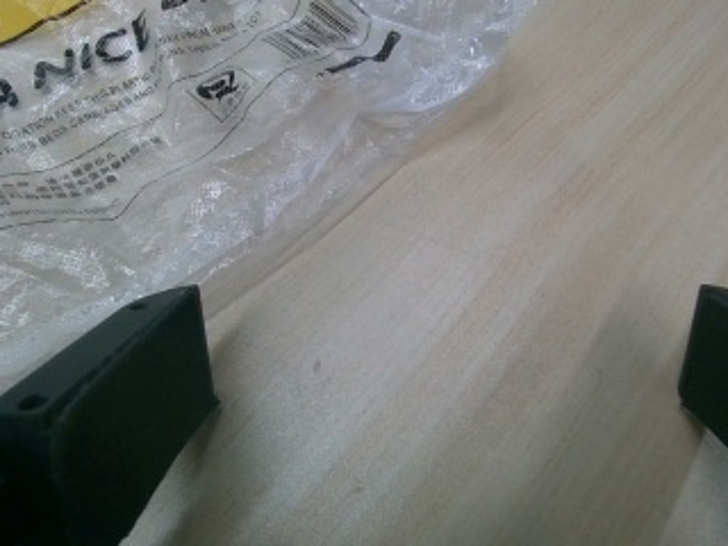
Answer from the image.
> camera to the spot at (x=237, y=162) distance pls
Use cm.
About 12.6 cm.
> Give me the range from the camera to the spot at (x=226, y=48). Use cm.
About 14.6 cm.
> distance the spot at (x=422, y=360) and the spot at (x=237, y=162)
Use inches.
About 2.7 in.
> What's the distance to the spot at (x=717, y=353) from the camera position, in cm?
About 7.2 cm.
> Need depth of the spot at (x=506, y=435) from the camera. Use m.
About 0.092 m.
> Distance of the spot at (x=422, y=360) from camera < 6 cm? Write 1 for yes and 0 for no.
0
